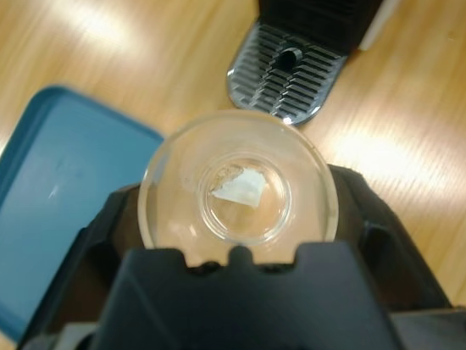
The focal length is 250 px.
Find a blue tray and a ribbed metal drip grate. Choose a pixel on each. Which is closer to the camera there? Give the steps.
Blue tray: pixel (72, 152), depth: about 25.0 cm
Ribbed metal drip grate: pixel (283, 75), depth: about 20.6 cm
Comparison: 20.6 < 25.0
Closer: ribbed metal drip grate
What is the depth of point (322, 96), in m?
0.199
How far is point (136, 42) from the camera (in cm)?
25.2
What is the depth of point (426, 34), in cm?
21.6
